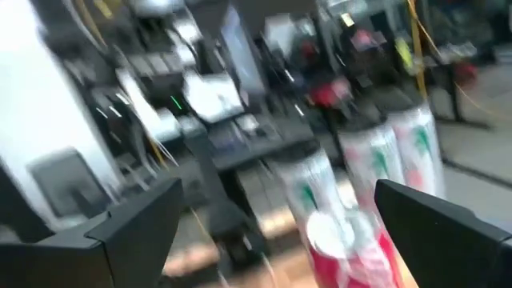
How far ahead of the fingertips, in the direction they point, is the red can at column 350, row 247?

Approx. 6.0 centimetres.

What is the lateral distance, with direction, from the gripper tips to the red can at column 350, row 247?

Right by 5.7 centimetres.

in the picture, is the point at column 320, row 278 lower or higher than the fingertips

Lower.

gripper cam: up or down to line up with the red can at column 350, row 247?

Down.

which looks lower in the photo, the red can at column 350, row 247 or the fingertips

The red can at column 350, row 247.

